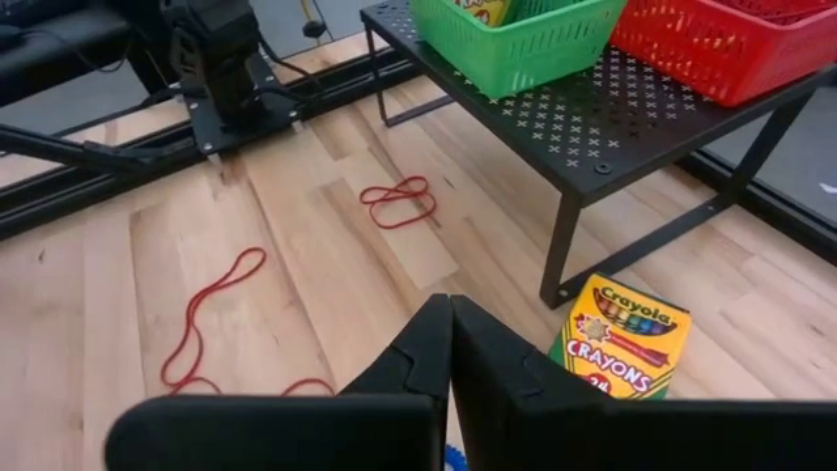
[request] Tell me whether the green basket seen at column 513, row 56 needs to go down or up in the image to reach the yellow crayon box seen at column 620, row 340.
[reply] down
[request] Judging by the picture, is the gripper right of the green basket seen at column 513, row 56 or left of it?
[reply] left
[request] Would moving the gripper left take it toward the yellow crayon box seen at column 620, row 340?
[reply] no
